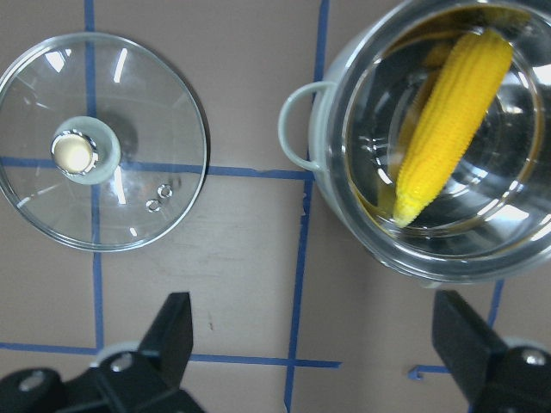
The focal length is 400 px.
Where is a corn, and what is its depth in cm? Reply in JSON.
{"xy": [477, 64], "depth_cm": 33.4}
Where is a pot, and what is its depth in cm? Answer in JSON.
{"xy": [485, 231], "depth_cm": 37.2}
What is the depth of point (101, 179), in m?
0.401
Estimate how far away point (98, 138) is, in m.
0.380
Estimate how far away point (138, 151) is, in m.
0.442
